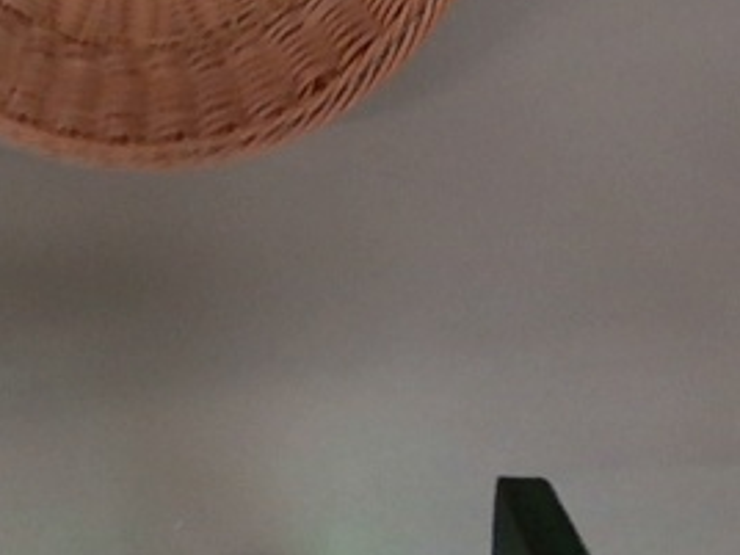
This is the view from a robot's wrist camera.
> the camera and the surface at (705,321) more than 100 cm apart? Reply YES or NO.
NO
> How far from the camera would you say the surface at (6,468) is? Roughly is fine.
~63 cm
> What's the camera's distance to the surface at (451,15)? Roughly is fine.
~50 cm
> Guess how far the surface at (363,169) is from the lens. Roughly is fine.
~54 cm
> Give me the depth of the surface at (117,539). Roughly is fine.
~67 cm
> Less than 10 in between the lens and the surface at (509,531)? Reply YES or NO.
YES
